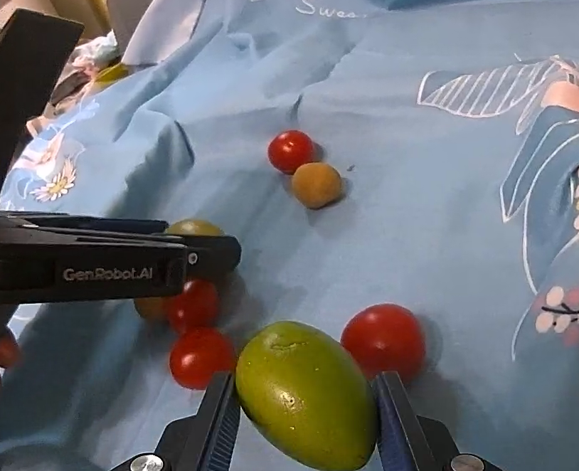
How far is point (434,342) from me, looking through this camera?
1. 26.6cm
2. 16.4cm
2
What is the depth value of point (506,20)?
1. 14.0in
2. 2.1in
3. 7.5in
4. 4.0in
1
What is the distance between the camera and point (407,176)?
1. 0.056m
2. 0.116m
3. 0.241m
3
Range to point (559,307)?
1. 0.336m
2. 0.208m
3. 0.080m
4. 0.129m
4
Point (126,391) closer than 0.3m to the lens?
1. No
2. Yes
2
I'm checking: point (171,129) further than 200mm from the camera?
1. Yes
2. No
1
